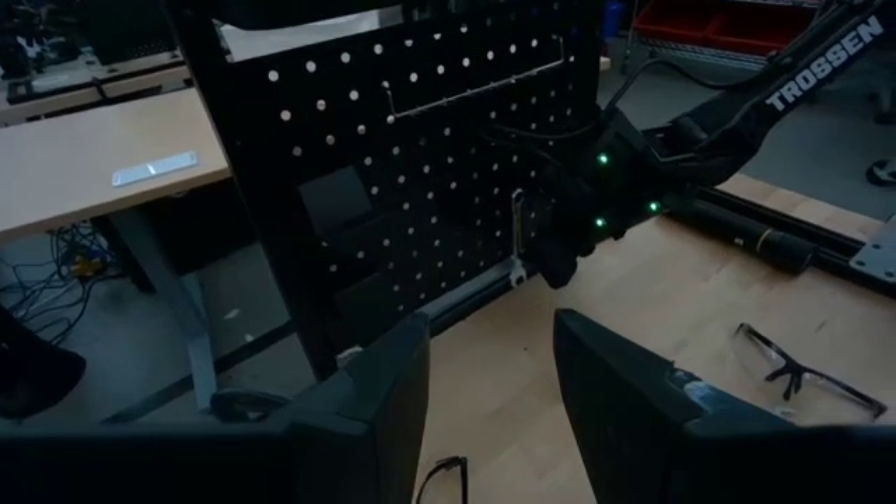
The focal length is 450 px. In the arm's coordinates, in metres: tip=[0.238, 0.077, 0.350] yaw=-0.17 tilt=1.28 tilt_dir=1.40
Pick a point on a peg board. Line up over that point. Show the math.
Peg board: pixel (312, 105)
Going straight down, the gripper lands: below the image
Offset right in the image ~ -0.130 m
Offset up in the image ~ 0.308 m
Image right, in the arm's axes = (cos(yaw), sin(yaw)) = (cos(-0.17), sin(-0.17)) = (0.986, -0.169)
Image up, in the arm's axes = (-sin(yaw), cos(yaw)) = (0.169, 0.986)
Move = offset right * image right + offset up * image up = -0.130 * (0.986, -0.169) + 0.308 * (0.169, 0.986) = (-0.076, 0.326) m
Goal = tip + move = (0.238, 0.077) + (-0.076, 0.326) = (0.162, 0.403) m
Distance to move = sqrt((-0.076)**2 + 0.326**2) = 0.335 m
Lined up already (within 0.02 m)? 0.335 >= 0.02, so no
